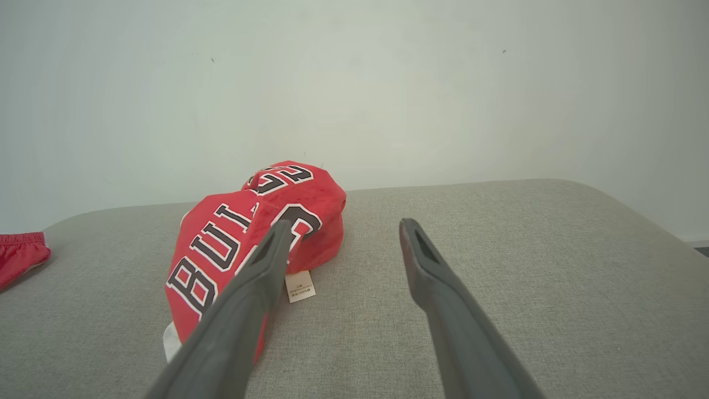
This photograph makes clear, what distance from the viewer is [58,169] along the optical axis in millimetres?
678

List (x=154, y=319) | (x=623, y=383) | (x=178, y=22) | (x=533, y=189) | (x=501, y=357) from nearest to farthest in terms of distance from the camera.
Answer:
(x=501, y=357), (x=623, y=383), (x=154, y=319), (x=533, y=189), (x=178, y=22)

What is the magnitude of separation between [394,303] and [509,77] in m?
0.510

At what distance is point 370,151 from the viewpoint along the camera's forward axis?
0.600m

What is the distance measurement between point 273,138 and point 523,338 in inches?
22.56

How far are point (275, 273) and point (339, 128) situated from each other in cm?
54.0

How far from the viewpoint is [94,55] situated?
21.47 inches

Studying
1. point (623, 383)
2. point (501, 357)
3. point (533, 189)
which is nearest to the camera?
point (501, 357)

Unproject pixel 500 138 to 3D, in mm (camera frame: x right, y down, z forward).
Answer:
(305, -173, 566)

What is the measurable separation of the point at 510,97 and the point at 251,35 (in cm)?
52.0

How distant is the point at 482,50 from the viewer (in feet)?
1.621

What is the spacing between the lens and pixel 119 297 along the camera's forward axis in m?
0.288

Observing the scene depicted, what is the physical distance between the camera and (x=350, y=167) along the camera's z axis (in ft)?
2.036

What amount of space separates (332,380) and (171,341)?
0.146 m

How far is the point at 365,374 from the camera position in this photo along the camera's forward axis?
0.659 feet

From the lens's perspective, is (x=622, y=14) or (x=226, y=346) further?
(x=622, y=14)

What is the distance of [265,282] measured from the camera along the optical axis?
83 mm

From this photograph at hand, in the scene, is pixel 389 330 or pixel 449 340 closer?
pixel 449 340

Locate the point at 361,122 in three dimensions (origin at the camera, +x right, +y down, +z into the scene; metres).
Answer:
(0.014, -0.208, 0.573)

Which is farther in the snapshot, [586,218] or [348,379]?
[586,218]

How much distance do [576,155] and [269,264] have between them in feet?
2.330

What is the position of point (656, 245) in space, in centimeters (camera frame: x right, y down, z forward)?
(33.6, 2.8, 28.7)

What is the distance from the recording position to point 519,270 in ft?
0.877
